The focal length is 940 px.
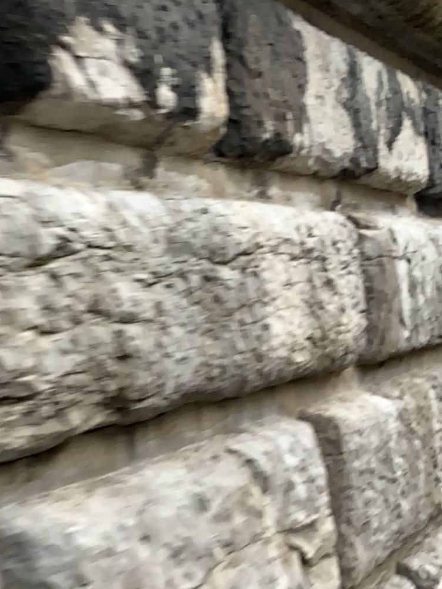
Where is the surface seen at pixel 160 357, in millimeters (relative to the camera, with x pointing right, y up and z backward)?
(-86, -90, -1326)

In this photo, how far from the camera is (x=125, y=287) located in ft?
4.15

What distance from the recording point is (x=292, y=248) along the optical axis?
5.83 ft

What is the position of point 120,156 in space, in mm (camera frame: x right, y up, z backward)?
(-157, 217, -1474)

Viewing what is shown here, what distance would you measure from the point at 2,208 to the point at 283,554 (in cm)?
84

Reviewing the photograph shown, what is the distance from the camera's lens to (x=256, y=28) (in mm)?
1829

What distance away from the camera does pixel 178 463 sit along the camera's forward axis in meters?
1.40

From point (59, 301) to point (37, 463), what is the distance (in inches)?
9.3

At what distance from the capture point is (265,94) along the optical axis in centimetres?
184

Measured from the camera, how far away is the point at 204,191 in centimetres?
166

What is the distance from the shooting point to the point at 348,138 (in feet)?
7.23

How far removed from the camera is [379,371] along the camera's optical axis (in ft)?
7.79

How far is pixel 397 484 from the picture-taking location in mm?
2211

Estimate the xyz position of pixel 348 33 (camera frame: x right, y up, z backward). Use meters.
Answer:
(0.31, 0.64, -2.35)
